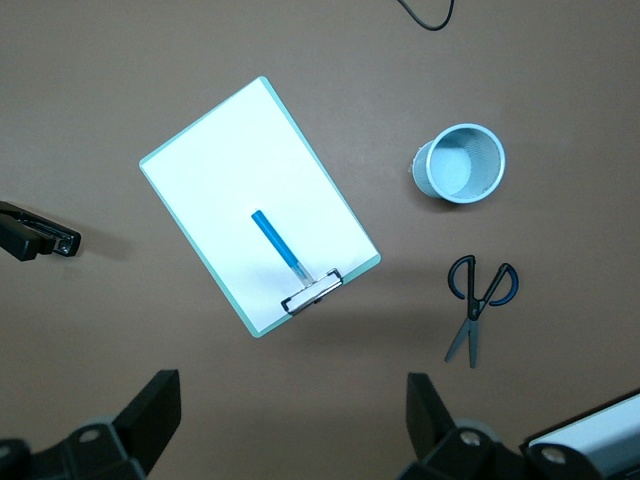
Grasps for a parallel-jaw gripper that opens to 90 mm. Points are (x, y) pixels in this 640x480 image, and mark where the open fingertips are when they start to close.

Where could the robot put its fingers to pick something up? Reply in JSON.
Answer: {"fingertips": [[449, 185], [462, 211]]}

